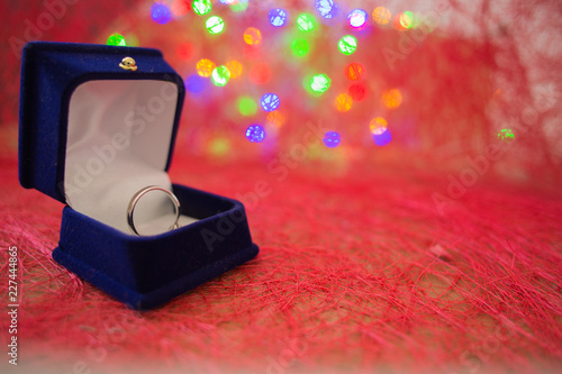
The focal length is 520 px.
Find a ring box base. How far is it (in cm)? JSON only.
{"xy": [159, 254], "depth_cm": 17.7}
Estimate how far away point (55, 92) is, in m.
0.181
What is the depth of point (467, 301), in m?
0.196
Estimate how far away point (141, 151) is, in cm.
23.1
